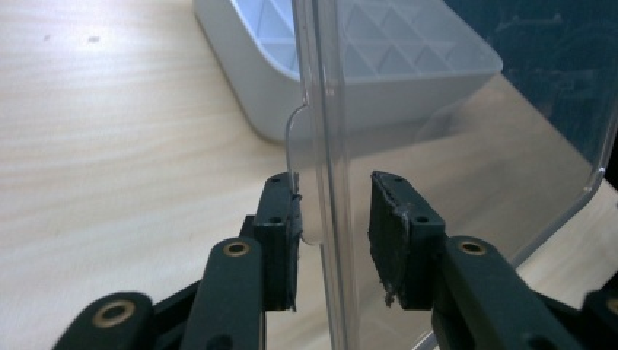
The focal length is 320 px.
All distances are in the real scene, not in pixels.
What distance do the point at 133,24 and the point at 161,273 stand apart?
260mm

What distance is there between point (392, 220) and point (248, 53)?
0.655 feet

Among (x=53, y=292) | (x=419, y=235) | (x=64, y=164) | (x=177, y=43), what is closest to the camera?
(x=419, y=235)

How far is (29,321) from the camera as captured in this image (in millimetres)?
161

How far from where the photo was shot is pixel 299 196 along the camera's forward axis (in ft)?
0.32

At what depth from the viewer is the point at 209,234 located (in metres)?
0.22

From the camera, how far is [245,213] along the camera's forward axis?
0.790ft

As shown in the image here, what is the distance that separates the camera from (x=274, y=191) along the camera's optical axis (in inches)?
3.71

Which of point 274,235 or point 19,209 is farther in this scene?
point 19,209

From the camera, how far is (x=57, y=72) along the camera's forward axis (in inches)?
9.90

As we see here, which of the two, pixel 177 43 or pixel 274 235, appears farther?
pixel 177 43

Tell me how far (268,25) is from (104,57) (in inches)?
6.19

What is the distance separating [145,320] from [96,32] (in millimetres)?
330

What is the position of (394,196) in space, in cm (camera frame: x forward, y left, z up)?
(9.1, -2.4, -0.6)

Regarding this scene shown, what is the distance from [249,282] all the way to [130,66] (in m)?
0.29

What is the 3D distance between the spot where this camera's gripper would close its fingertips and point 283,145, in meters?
0.19

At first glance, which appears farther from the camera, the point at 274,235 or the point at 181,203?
the point at 181,203

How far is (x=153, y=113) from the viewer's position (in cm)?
26.3

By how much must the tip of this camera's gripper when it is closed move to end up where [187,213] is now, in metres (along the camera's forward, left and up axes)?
(0.110, 0.096, -0.020)

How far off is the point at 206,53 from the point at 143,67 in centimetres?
6.8

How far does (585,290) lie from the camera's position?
339 mm

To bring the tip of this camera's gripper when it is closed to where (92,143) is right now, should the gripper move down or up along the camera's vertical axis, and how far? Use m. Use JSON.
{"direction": "up", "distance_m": 0.030}

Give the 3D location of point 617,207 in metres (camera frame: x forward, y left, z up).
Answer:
(0.481, -0.471, -0.050)

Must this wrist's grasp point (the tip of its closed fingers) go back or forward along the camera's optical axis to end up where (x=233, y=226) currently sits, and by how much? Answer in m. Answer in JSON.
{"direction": "forward", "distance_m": 0.118}

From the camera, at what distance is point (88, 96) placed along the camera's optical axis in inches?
9.79

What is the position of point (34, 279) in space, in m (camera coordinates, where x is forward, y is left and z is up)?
(0.171, 0.150, -0.057)

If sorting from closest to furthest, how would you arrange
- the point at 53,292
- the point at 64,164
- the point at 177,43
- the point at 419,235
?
the point at 419,235, the point at 53,292, the point at 64,164, the point at 177,43
